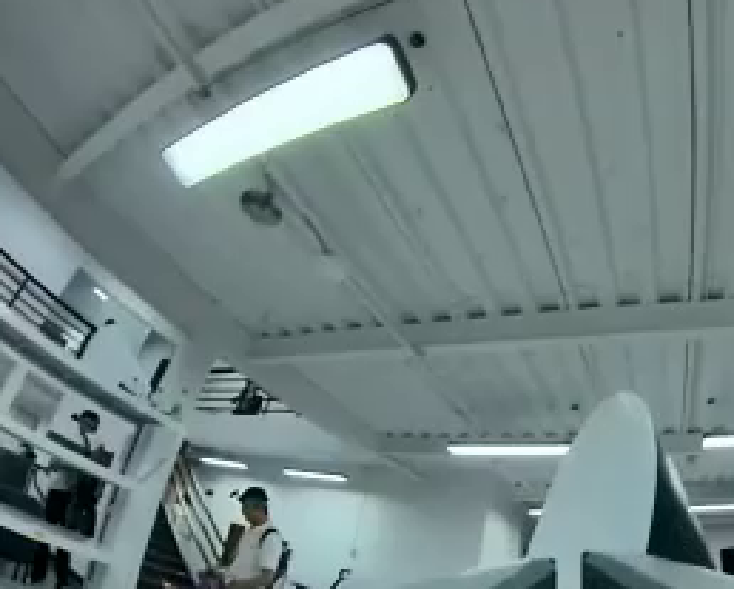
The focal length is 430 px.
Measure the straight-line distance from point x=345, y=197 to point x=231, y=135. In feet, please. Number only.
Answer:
2.4
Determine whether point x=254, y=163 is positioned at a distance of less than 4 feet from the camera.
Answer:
No
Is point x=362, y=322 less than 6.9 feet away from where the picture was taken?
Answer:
No
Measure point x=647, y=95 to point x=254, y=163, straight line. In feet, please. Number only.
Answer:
5.9
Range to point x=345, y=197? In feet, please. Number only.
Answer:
7.6
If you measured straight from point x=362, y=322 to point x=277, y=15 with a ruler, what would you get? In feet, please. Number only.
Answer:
7.0
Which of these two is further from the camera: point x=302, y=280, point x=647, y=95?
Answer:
point x=302, y=280
